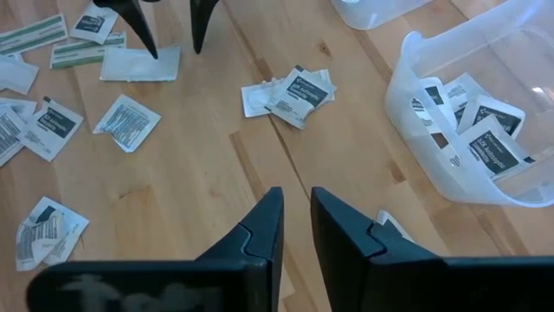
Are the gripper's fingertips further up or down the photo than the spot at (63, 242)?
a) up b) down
a
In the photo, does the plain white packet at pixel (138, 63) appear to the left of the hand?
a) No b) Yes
b
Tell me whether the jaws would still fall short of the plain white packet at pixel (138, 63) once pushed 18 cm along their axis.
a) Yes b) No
a
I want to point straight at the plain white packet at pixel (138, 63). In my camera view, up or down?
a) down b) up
b
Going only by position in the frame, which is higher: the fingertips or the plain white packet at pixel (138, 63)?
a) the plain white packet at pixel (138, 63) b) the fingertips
a
